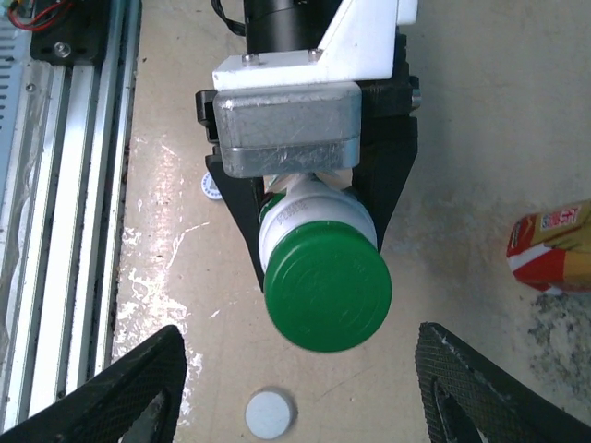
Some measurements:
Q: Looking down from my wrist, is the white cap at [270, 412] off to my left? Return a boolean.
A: true
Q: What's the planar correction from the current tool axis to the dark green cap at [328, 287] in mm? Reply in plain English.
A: 8 millimeters right and 5 millimeters up, then it's aligned.
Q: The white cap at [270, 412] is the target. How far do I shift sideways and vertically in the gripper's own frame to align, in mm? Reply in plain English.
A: The in-plane displacement from the gripper axis to the white cap at [270, 412] amounts to 25 millimeters left and 209 millimeters down.
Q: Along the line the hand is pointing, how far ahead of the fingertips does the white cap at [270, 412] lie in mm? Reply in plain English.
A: Roughly 122 millimeters.
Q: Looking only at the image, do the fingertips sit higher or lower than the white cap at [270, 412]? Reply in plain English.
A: The fingertips are higher in the image.
